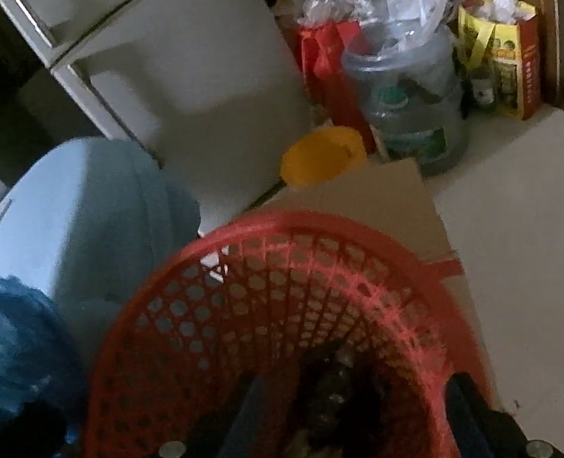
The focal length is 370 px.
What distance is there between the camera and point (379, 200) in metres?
0.382

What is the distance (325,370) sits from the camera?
26.6cm

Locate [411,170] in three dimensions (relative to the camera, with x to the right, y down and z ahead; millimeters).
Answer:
(141, -68, 392)

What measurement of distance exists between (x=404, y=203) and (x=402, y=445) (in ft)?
0.787

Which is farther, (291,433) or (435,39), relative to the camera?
(435,39)

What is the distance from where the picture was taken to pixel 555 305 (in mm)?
590

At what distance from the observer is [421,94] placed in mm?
788

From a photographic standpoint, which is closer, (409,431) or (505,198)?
(409,431)

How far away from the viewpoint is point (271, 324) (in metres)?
0.291

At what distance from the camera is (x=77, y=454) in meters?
0.188

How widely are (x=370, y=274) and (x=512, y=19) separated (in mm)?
978

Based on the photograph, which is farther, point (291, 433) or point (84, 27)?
point (84, 27)

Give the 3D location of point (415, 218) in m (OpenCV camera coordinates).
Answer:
(0.130, -0.012, 0.347)

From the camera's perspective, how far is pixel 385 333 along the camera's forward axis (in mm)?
236

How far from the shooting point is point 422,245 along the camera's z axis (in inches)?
12.72

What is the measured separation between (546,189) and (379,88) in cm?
49.1

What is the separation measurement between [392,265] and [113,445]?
0.221 metres
